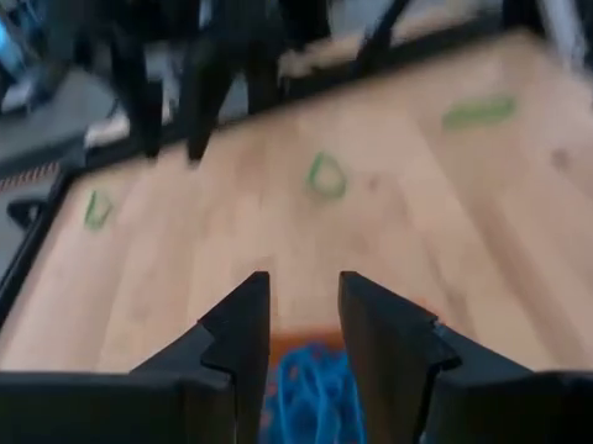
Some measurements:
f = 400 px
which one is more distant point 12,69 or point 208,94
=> point 12,69
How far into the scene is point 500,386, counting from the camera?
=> 46mm
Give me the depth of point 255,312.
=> 78mm
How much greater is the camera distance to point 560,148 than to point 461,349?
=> 332mm
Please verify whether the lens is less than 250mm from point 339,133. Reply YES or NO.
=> NO
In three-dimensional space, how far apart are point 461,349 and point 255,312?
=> 37mm
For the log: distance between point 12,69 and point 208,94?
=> 4681mm
